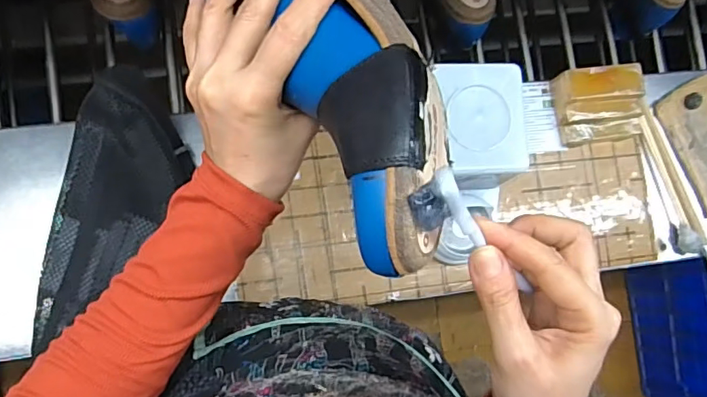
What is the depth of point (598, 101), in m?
0.582
